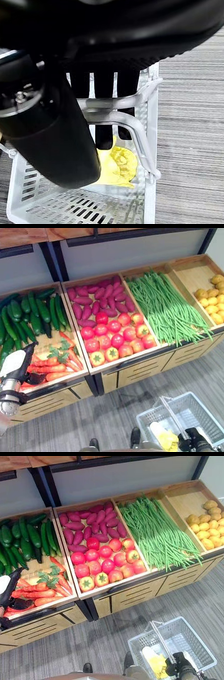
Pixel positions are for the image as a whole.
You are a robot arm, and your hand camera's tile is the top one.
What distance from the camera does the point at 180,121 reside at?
66.8 centimetres

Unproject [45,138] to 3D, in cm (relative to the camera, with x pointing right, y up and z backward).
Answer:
(-2.9, -1.1, -6.2)

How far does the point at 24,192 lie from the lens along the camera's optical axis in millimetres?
286

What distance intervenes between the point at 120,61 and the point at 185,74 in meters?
0.799

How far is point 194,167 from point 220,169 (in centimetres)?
8.5

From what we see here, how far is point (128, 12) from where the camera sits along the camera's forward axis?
0.044 metres

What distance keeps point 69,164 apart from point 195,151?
25.05 inches

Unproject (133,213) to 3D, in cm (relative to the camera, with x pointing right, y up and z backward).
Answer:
(4.3, -20.5, -30.9)

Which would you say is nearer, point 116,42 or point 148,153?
point 116,42

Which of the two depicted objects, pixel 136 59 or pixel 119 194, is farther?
pixel 119 194

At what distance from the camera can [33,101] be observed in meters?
0.053

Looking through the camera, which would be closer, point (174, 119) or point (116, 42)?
point (116, 42)

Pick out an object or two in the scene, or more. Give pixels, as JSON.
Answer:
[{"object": "yellow vegetable", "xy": [120, 166]}]

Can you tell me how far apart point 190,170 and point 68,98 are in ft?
2.069

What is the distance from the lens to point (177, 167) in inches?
22.98

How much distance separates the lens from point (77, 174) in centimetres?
8.7

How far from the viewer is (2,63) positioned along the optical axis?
5.0cm

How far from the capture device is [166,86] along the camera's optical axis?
75.1 centimetres
